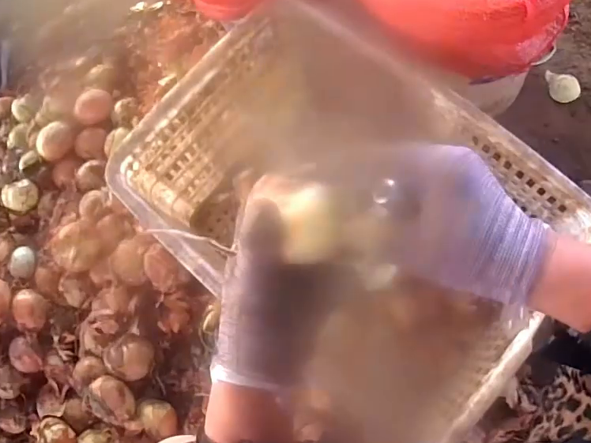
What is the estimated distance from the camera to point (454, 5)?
508 millimetres

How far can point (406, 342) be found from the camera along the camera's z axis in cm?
63.7

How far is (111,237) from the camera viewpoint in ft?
2.881

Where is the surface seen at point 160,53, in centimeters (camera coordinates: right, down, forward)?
(-28.9, -35.1, 95.1)

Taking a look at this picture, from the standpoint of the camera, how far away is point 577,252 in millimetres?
255

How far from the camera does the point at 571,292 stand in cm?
24.9

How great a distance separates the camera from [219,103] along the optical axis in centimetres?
68.8

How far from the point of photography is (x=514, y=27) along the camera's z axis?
50.8 centimetres

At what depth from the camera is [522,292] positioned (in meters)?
0.258

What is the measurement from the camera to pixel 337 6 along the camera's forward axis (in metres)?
0.593
